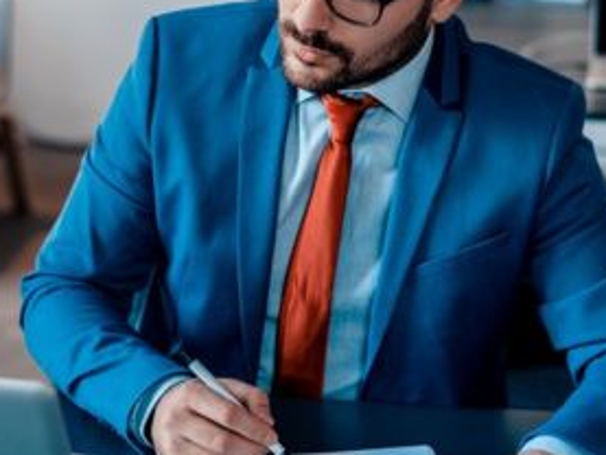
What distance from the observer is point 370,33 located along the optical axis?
194 centimetres

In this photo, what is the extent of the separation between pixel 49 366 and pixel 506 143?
0.55 m

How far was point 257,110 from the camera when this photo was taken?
208 centimetres

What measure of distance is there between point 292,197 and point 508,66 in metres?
0.29

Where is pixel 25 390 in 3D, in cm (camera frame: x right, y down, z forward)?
(-21, 12, 141)

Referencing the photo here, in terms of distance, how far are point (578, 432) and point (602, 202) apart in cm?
37

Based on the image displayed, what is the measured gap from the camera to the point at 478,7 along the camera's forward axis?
4285 mm

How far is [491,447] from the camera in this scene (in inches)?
72.4

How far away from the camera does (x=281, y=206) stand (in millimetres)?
2084

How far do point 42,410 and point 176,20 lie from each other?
81 centimetres

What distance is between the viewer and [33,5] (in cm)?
588

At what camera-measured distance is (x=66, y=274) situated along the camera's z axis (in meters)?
2.06

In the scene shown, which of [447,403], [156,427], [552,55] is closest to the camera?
[156,427]

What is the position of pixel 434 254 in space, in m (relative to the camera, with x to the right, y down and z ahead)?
(0.14, 0.03, 2.04)

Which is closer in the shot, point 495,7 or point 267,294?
point 267,294

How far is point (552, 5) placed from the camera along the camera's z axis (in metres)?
4.37

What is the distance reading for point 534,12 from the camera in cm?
428

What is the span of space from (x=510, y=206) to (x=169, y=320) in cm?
42

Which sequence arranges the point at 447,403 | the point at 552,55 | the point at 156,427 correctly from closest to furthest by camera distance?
the point at 156,427
the point at 447,403
the point at 552,55

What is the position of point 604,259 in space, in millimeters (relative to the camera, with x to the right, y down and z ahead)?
(325, 34, 2035)

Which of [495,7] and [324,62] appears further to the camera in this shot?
[495,7]

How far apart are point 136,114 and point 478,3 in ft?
7.65

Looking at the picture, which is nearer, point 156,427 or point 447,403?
point 156,427
